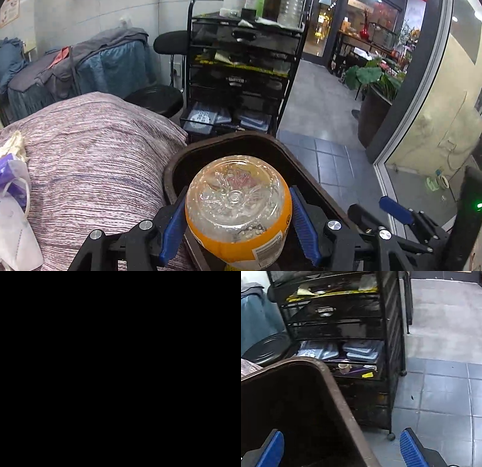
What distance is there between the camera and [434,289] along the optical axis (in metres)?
2.850

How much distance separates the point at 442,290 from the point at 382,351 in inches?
109.72

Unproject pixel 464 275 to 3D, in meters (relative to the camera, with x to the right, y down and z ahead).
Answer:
(2.057, -1.848, 3.195)

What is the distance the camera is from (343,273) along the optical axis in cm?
47.3

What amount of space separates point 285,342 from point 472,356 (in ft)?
4.390

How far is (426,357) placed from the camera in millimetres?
1430

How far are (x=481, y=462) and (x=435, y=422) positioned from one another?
0.319m

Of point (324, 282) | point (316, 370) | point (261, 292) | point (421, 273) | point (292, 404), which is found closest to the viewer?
point (316, 370)

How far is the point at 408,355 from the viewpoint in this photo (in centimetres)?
147.5

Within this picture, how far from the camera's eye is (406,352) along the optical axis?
152.1cm

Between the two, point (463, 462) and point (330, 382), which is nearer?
point (330, 382)

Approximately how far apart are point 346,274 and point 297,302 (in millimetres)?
185

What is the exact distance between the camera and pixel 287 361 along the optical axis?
12.16 inches

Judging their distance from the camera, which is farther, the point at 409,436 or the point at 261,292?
the point at 261,292

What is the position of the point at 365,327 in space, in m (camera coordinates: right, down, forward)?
(0.013, -0.123, 0.582)

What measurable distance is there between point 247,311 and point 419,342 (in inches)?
52.26

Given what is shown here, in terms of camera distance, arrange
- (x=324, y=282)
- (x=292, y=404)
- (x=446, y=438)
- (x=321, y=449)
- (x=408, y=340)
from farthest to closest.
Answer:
(x=408, y=340) > (x=446, y=438) > (x=324, y=282) > (x=321, y=449) > (x=292, y=404)

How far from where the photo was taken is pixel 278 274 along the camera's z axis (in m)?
0.513

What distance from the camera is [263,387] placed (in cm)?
30.9

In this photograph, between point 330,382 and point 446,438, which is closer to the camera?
point 330,382

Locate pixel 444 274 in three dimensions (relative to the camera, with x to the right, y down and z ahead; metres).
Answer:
(1.678, -1.889, 3.354)

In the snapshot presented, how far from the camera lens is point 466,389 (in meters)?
1.060

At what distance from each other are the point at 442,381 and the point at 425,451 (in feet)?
3.806
